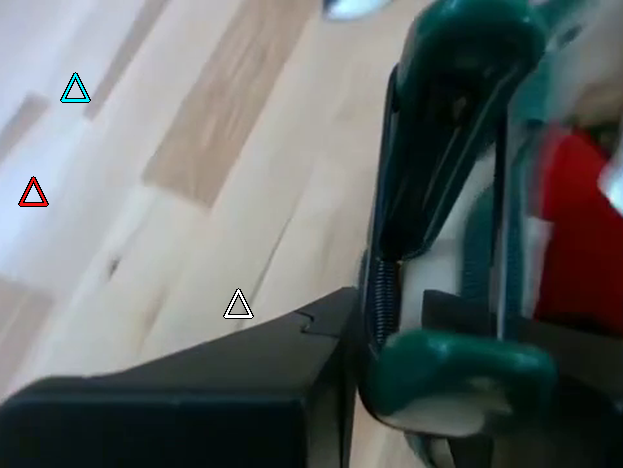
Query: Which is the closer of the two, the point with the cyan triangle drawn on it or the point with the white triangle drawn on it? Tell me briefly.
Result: The point with the white triangle drawn on it is nearer the lens.
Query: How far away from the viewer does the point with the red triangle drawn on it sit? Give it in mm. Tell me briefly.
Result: The point with the red triangle drawn on it sits about 251 millimetres away.
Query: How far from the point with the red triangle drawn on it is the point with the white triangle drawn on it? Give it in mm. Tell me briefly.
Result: ~134 millimetres
